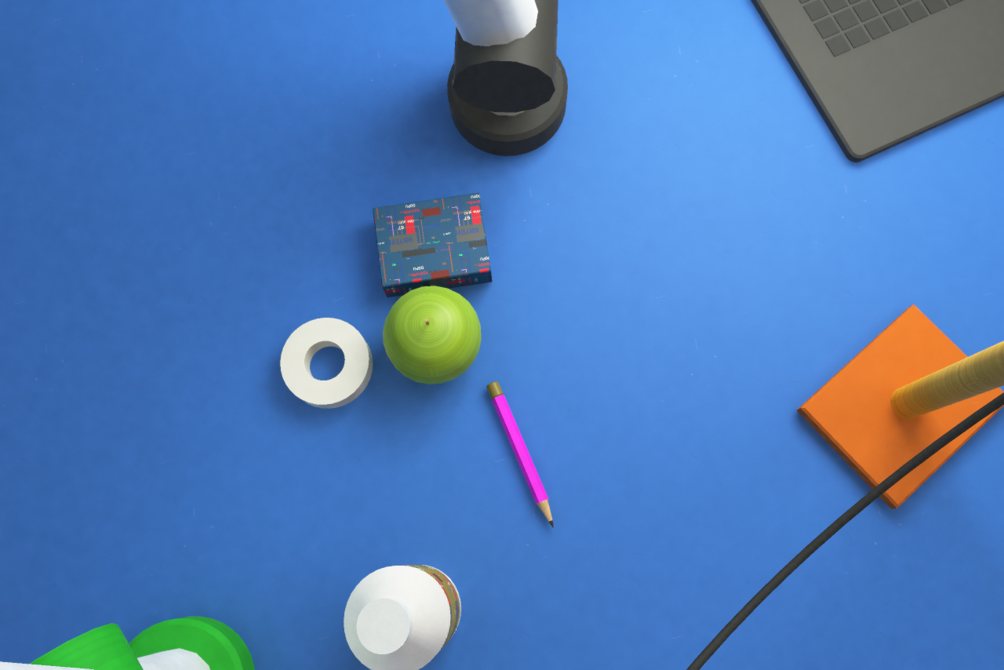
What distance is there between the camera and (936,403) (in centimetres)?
63.0

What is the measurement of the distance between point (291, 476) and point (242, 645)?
0.418ft

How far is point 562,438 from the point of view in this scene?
2.317 ft

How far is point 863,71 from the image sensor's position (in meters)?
0.765

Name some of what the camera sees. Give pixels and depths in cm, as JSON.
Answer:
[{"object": "bottle", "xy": [401, 617], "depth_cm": 50.6}, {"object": "pencil", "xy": [519, 449], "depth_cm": 69.5}]

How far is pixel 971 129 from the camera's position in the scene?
76.2cm

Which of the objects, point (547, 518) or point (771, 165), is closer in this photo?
point (547, 518)

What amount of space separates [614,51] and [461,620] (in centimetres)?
49.2

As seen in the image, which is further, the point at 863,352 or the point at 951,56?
the point at 951,56

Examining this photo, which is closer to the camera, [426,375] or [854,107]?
[426,375]

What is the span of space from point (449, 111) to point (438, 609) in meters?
0.426

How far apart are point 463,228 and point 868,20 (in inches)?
15.66

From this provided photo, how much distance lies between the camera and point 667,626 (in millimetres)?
671

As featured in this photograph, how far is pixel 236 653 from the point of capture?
0.642m

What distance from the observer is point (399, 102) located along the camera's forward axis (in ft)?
2.557

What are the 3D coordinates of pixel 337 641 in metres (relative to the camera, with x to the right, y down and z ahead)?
(-0.123, 0.229, 0.673)

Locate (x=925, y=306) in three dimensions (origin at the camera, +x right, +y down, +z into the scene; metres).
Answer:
(0.342, -0.023, 0.726)

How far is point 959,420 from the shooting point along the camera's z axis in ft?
2.258
